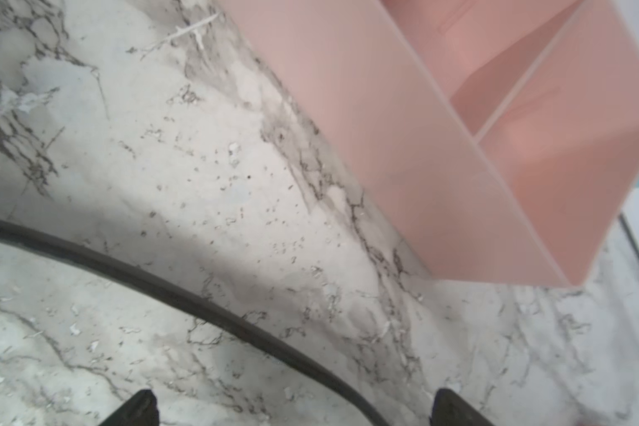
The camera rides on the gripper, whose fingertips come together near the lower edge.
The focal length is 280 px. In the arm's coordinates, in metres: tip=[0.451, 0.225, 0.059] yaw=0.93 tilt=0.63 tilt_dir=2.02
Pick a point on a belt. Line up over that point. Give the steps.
Belt: pixel (161, 284)
Where the gripper would land: (257, 363)
Gap right in the image ≈ -0.046 m
Gap up in the image ≈ 0.037 m
Image right, in the arm's axes = (cos(yaw), sin(yaw)) = (cos(0.93), sin(0.93)) = (0.598, 0.802)
Image up, in the arm's axes = (-sin(yaw), cos(yaw)) = (-0.802, 0.598)
Move = gap right × image right + gap up × image up = -0.046 × (0.598, 0.802) + 0.037 × (-0.802, 0.598) = (-0.057, -0.015) m
Target = tip + move = (0.451, 0.225) + (-0.057, -0.015) = (0.394, 0.210) m
Distance to move = √((-0.057)² + (-0.015)²) = 0.059 m
Lined up to begin with (within 0.02 m)? 0.059 ≥ 0.02, so no
